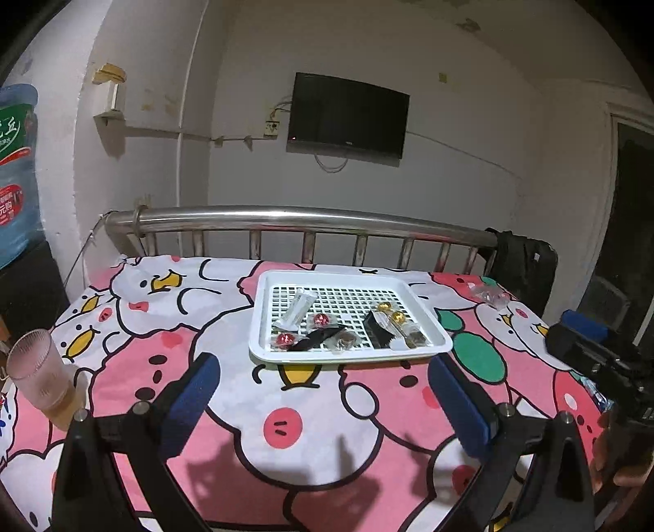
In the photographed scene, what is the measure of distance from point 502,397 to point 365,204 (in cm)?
154.9

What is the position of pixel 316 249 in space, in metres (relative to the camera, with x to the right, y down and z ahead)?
(-0.041, -0.220, 1.706)

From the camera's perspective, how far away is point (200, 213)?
52.7 centimetres

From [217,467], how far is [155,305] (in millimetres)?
321

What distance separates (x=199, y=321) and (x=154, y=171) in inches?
26.66

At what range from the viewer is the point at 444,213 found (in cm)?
177.7

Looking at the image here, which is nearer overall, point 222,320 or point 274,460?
point 274,460

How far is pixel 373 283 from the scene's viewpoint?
56.0 cm

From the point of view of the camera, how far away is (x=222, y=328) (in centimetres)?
38.3

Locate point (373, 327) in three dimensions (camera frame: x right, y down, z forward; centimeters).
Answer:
(8.1, 7.2, 39.1)

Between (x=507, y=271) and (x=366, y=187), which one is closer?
(x=507, y=271)

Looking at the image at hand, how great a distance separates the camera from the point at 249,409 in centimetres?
26.7

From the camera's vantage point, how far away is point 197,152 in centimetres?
111.3

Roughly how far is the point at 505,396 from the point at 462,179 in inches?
74.27

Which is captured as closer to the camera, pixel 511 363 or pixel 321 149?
pixel 511 363

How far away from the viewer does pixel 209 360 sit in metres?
0.102

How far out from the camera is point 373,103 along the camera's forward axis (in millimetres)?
1261

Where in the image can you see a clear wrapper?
[489, 296]

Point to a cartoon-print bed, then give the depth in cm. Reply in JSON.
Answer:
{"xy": [286, 426], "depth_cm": 25.6}

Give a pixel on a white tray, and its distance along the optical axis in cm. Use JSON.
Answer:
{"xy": [262, 311], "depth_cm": 39.1}
